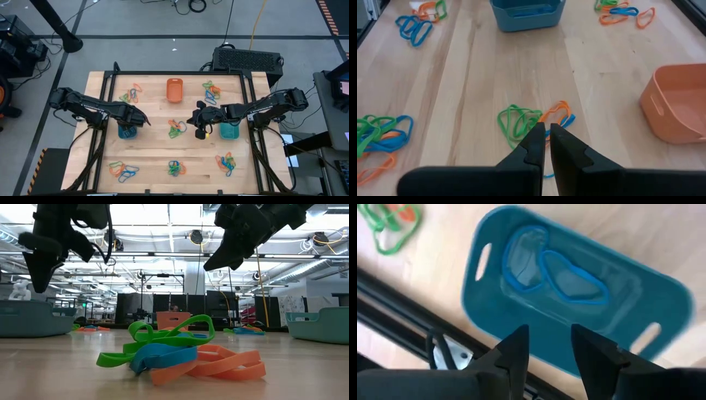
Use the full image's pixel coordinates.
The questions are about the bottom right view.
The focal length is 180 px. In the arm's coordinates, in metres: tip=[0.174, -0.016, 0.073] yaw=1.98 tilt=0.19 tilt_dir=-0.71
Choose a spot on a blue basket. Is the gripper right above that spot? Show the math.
Blue basket: at (575, 307)
Where the gripper would land: (556, 289)
Offset right in the image ≈ 0.021 m
Offset up in the image ≈ -0.019 m
Image right, in the arm's axes = (cos(yaw), sin(yaw)) = (cos(1.98), sin(1.98)) = (-0.398, 0.917)
Image up, in the arm's axes = (-sin(yaw), cos(yaw)) = (-0.917, -0.398)
Move = offset right * image right + offset up * image up = 0.021 * (-0.398, 0.917) + (-0.019) * (-0.917, -0.398) = (0.009, 0.027) m
New position = tip + move = (0.174, -0.016) + (0.009, 0.027) = (0.183, 0.011) m
Length of the move = sqrt(0.009^2 + 0.027^2) = 0.028 m
Lined up (within 0.02 m)? 0.028 >= 0.02, so no
